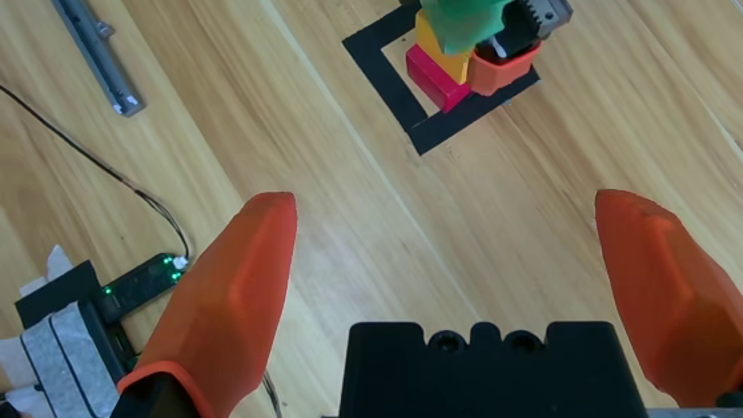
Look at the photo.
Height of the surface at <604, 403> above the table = 282 mm
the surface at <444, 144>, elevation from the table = 0 mm
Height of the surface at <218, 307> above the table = 256 mm
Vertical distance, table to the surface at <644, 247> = 238 mm
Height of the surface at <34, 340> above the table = 19 mm
